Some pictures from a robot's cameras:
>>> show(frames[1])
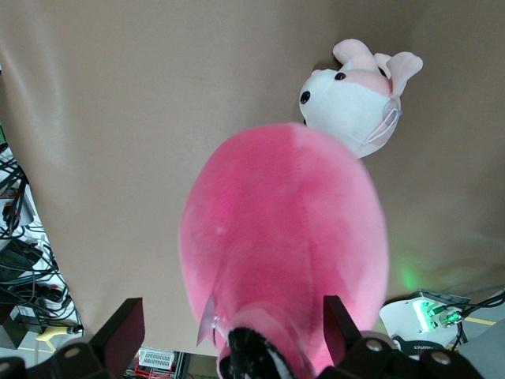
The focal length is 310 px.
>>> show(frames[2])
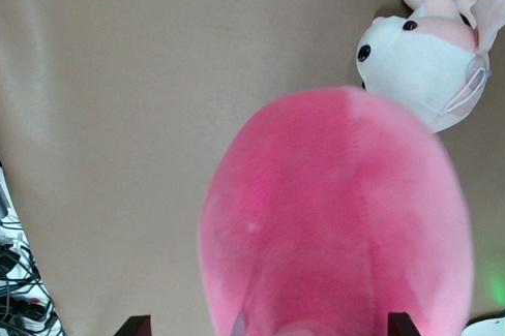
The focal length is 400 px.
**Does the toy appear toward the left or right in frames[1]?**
Right.

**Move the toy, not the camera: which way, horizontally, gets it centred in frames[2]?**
Left.

